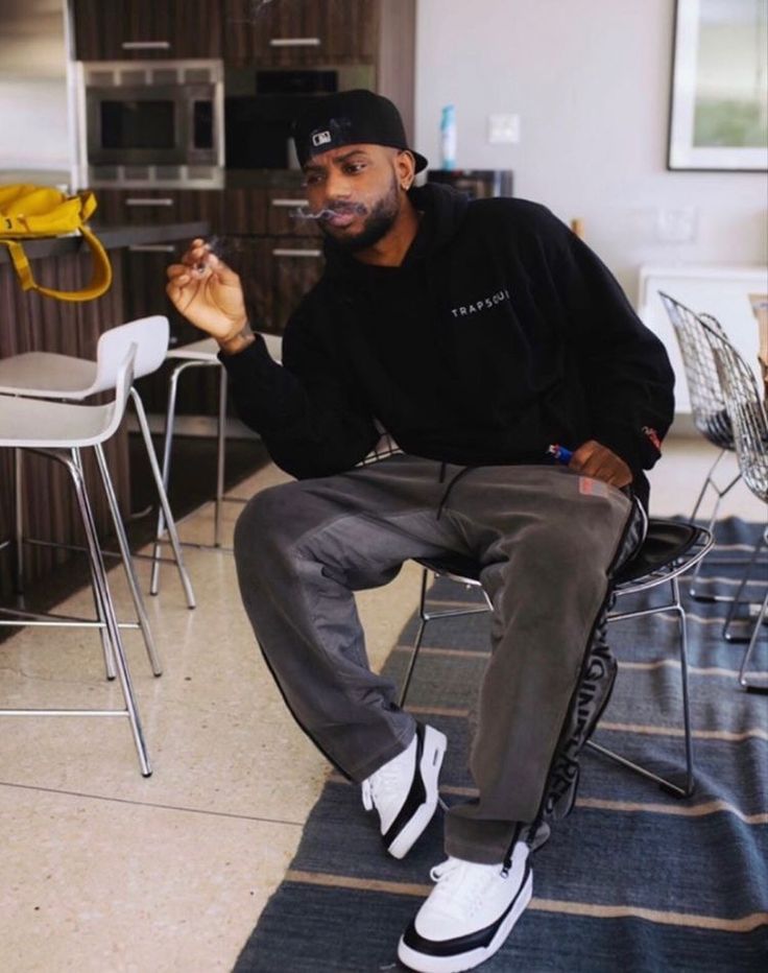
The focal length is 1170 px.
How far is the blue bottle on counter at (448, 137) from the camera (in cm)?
498.4
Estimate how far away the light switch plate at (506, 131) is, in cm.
507.8
